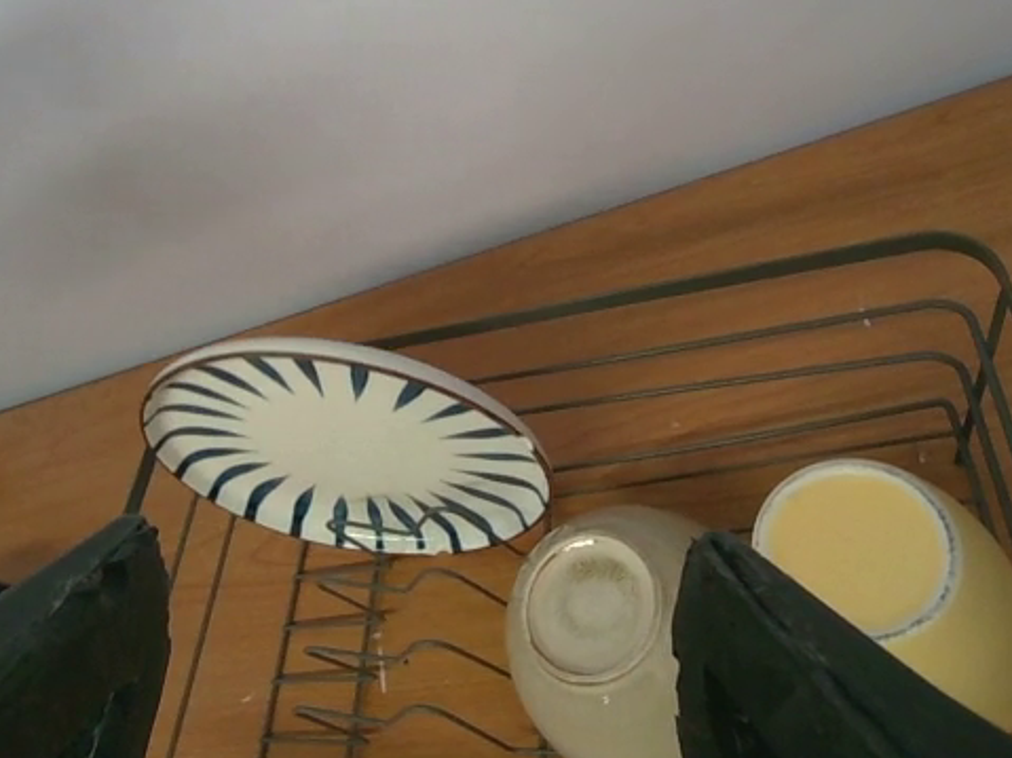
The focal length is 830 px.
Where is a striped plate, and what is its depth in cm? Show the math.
Pixel: (351, 446)
Opposite edges: (143, 409), (547, 480)
Size in the image = √((547 − 143)² + (480 − 409)²) = 410 px
Actual size ≈ 19.3 cm
Depth = focal length × actual size ÷ size in the image = 830 × 19.3 ÷ 410 = 39.1 cm
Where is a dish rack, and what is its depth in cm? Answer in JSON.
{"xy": [679, 395], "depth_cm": 44.6}
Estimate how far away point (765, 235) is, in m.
0.478
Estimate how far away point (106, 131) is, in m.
0.538
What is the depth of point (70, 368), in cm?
77.0
